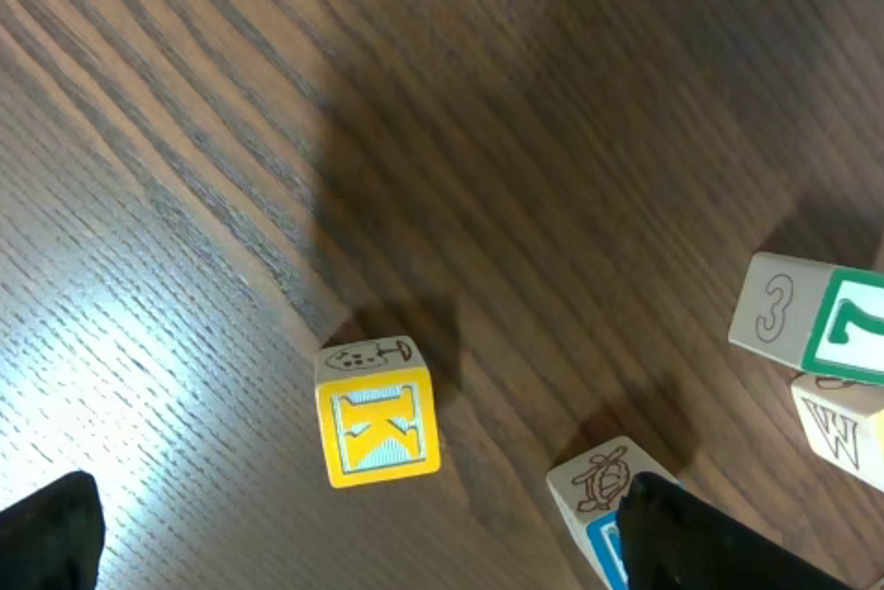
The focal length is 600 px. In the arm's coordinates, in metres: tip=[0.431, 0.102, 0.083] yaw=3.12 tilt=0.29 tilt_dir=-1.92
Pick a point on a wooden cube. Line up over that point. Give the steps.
Wooden cube: at (375, 396)
Spot straight below the gripper: (330, 386)
Gap right in the picture ≈ 0.012 m
Gap up in the picture ≈ -0.003 m
Picture right, in the arm's axes = (cos(yaw), sin(yaw)) = (cos(3.12), sin(3.12)) = (-1.000, 0.022)
Picture up, in the arm's axes = (-sin(yaw), cos(yaw)) = (-0.022, -1.000)
Move = gap right × picture right + gap up × picture up = 0.012 × (-1.000, 0.022) + (-0.003) × (-0.022, -1.000) = (-0.012, 0.003) m
Target = tip + move = (0.431, 0.102) + (-0.012, 0.003) = (0.419, 0.105) m
Length of the move = √((-0.012)² + 0.003²) = 0.012 m
Lined up before moving (within 0.02 m)? 0.012 < 0.02, so yes
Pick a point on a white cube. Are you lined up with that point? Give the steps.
White cube: at (588, 481)
Spot straight below the gripper: (330, 386)
Gap right in the picture ≈ 0.080 m
Gap up in the picture ≈ -0.038 m
Picture right, in the arm's axes = (cos(yaw), sin(yaw)) = (cos(3.12), sin(3.12)) = (-1.000, 0.022)
Picture up, in the arm's axes = (-sin(yaw), cos(yaw)) = (-0.022, -1.000)
Move = gap right × picture right + gap up × picture up = 0.080 × (-1.000, 0.022) + (-0.038) × (-0.022, -1.000) = (-0.079, 0.040) m
Target = tip + move = (0.431, 0.102) + (-0.079, 0.040) = (0.352, 0.142) m
Length of the move = √((-0.079)² + 0.040²) = 0.089 m
Lined up (within 0.02 m)? 0.089 ≥ 0.02, so no
